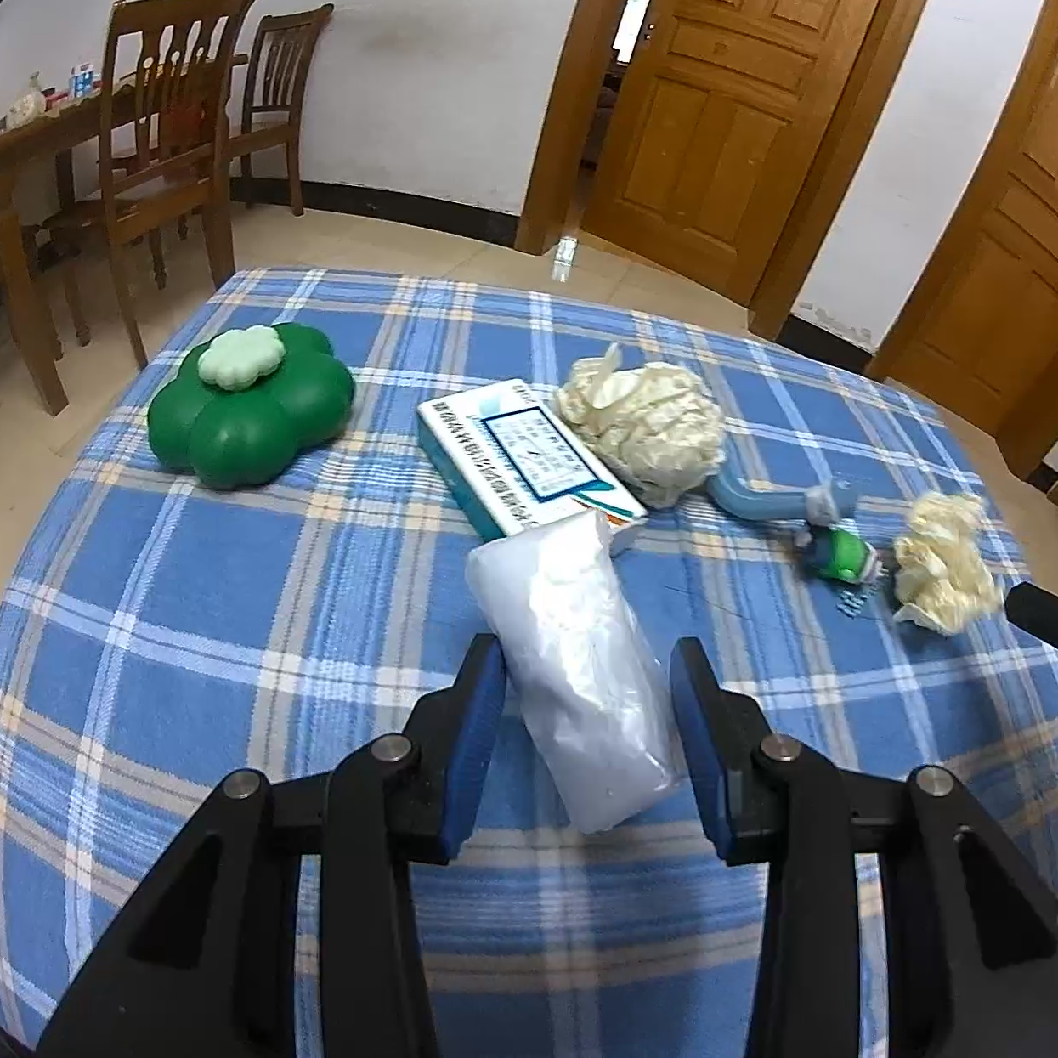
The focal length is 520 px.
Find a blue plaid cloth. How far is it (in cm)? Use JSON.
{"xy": [177, 634], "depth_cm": 12.7}
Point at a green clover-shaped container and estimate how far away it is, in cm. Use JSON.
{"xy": [234, 438], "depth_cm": 15.6}
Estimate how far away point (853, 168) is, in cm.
118.6
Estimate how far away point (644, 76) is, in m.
1.412
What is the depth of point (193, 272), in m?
1.225
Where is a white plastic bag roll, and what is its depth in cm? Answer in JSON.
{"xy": [597, 715], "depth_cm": 9.7}
